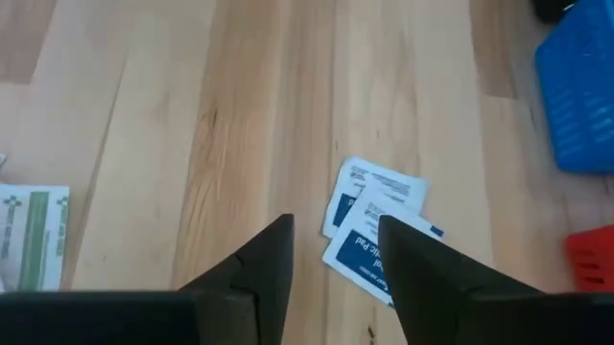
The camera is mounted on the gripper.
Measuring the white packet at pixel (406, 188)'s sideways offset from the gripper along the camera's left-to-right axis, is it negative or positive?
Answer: Positive.
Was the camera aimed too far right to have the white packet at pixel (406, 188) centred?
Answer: No.
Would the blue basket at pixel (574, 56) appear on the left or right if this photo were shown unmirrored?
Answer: Right.
